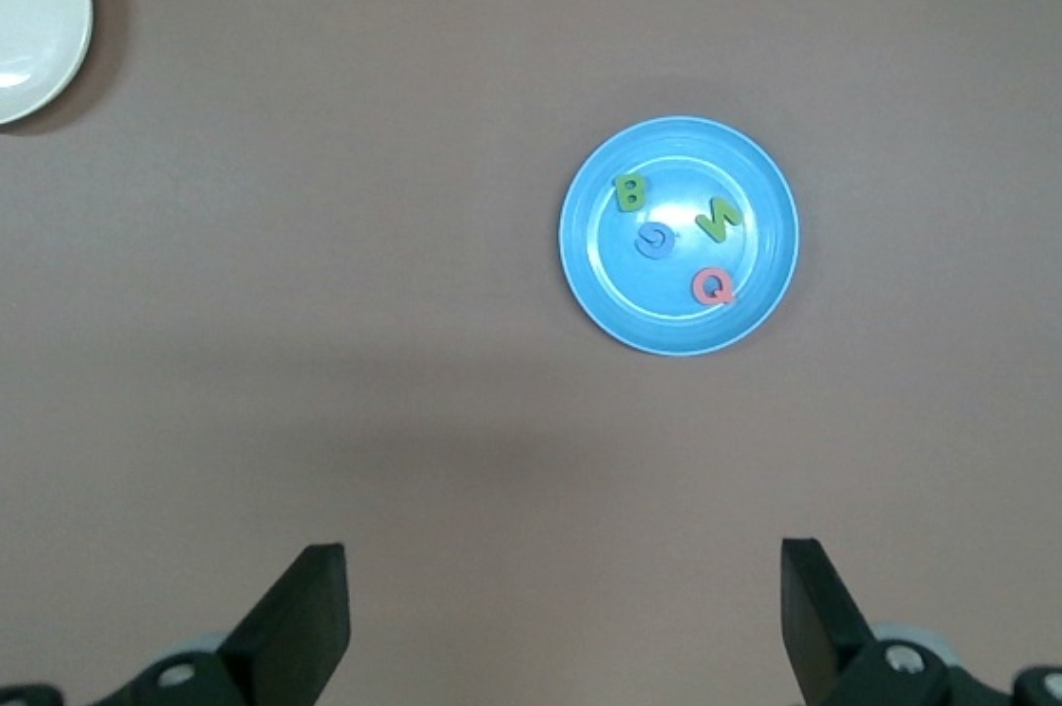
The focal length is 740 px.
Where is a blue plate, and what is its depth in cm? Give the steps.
Position in the image: (677, 234)
Endpoints: (559, 235), (798, 235)
Apparent size = 798 - 559 = 239 px
Actual size ≈ 19.8 cm
Distance = focal length * actual size / apparent size = 740 * 19.8 / 239 = 61.3 cm
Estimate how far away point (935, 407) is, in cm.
63.1
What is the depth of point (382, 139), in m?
0.629
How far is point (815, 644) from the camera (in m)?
0.123
